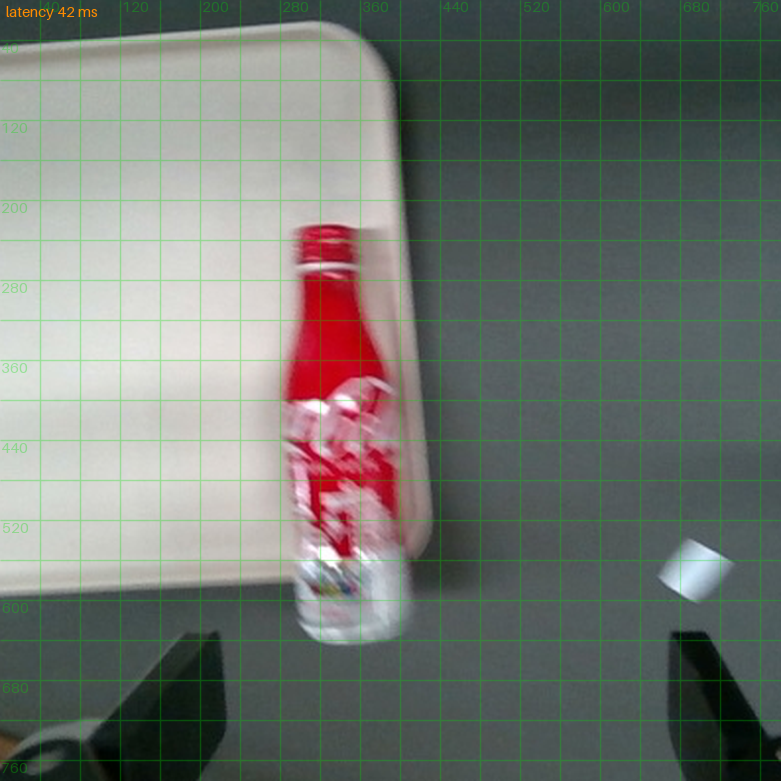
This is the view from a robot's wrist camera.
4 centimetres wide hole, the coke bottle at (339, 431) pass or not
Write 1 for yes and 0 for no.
0
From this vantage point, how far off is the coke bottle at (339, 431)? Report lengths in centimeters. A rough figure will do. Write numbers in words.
thirty-four centimetres
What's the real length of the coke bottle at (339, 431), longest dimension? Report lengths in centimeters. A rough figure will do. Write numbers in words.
twenty centimetres
